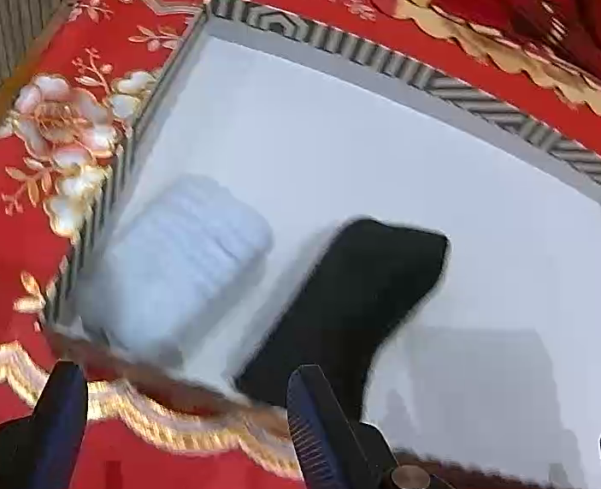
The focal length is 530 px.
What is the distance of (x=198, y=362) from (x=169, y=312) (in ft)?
0.129

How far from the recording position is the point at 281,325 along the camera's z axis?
0.214m

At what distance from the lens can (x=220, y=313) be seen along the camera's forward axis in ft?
0.767

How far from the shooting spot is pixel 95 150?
257mm

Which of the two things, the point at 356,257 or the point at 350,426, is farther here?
the point at 356,257

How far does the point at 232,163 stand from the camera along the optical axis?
27.7 centimetres

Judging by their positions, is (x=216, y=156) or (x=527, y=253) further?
(x=527, y=253)

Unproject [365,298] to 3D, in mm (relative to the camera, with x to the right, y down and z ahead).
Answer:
(28, 22, 220)

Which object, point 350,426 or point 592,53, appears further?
point 592,53

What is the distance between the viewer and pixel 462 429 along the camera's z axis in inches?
9.57

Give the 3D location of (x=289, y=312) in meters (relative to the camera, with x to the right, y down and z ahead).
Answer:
(-0.004, 0.028, 0.217)

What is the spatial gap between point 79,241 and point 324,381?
125 mm

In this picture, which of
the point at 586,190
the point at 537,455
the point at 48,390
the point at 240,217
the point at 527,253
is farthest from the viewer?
the point at 586,190

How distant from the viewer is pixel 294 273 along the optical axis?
0.255 metres

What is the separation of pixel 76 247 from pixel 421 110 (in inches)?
9.51

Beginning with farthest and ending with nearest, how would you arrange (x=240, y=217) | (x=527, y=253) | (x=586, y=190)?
1. (x=586, y=190)
2. (x=527, y=253)
3. (x=240, y=217)

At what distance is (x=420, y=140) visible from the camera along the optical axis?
328mm

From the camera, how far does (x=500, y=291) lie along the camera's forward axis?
290mm

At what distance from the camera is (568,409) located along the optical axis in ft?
0.880

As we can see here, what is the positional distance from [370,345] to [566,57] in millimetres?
410

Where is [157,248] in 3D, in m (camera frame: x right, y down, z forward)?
(-0.054, 0.002, 0.197)

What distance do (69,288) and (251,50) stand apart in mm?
202

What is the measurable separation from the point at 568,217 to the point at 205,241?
10.58 inches
